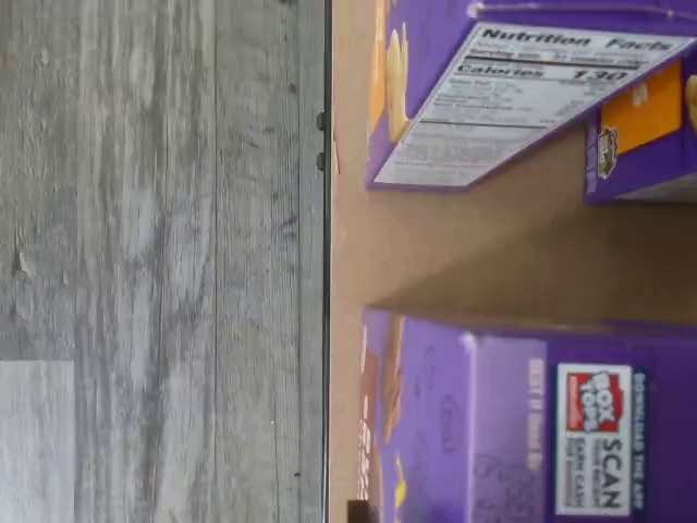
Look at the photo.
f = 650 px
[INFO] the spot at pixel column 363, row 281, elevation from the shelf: 0.0 centimeters
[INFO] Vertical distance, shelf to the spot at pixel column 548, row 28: 19.6 centimeters
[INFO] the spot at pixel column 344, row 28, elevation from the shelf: 0.0 centimeters
